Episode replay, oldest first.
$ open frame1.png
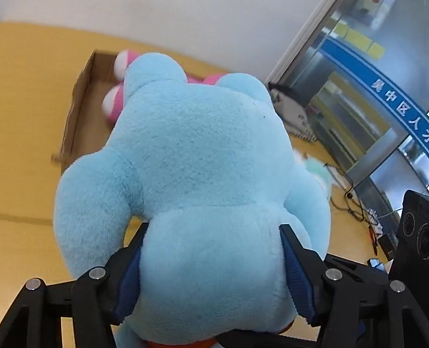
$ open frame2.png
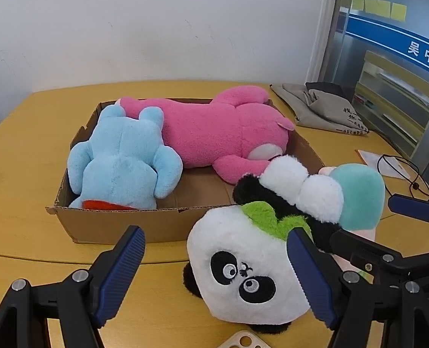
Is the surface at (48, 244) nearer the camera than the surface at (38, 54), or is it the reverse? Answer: the surface at (48, 244)
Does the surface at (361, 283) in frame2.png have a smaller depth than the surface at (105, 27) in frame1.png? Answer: yes
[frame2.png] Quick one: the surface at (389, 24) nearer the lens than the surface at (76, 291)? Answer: no
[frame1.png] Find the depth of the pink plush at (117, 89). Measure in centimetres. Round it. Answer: 33 cm
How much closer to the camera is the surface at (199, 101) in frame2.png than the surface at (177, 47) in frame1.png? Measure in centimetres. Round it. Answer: 29 cm
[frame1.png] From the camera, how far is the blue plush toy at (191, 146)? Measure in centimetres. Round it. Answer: 10 cm
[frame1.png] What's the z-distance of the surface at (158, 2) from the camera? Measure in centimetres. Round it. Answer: 64 cm
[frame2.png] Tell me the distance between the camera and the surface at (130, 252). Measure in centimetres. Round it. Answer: 10 cm
